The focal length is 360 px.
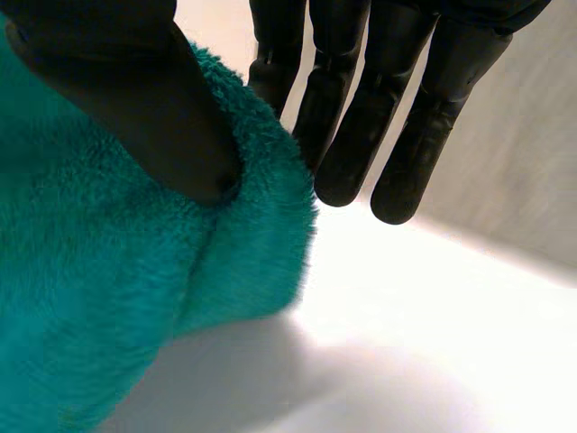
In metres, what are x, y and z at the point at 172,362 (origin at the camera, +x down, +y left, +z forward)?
(0.102, 0.077, 0.242)

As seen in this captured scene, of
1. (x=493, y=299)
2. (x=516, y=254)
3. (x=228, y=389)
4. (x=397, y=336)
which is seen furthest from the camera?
(x=516, y=254)

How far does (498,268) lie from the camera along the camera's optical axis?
0.467 meters

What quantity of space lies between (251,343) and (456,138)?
0.454 m

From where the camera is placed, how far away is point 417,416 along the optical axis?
0.227 metres

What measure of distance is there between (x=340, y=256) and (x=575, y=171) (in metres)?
0.318

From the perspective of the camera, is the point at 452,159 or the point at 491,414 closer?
the point at 491,414

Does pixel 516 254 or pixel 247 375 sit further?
pixel 516 254

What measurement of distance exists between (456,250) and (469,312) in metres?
0.172

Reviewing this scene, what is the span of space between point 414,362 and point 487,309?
13.9 cm

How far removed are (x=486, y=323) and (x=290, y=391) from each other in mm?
216

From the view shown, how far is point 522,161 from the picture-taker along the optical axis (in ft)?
1.595

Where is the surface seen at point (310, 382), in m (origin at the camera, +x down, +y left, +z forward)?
(0.116, -0.017, 0.243)

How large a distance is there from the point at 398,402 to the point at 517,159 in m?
0.409

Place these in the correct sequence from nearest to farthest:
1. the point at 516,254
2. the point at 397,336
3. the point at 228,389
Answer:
1. the point at 228,389
2. the point at 397,336
3. the point at 516,254

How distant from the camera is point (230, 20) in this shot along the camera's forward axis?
0.765 metres

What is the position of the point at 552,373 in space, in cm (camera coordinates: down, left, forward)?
(12.8, -21.4, 28.2)

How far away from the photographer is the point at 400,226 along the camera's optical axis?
569mm

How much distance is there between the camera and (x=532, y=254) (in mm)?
494

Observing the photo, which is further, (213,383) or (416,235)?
(416,235)

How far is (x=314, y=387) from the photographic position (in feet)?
0.781

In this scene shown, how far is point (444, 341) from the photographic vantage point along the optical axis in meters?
0.302

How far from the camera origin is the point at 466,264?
46.4 centimetres
